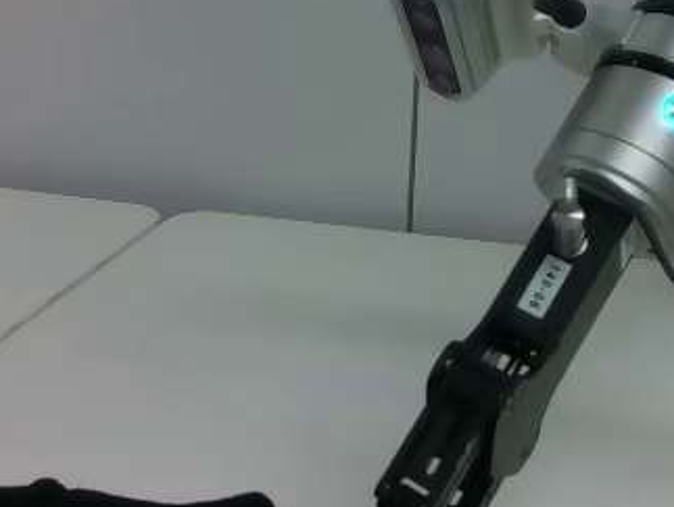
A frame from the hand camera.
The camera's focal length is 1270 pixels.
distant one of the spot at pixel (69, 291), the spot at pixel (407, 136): The spot at pixel (407, 136)
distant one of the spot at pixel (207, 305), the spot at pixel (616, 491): The spot at pixel (207, 305)
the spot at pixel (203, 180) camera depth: 34.6 inches
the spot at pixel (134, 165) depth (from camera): 34.9 inches
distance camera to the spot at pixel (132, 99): 34.2 inches
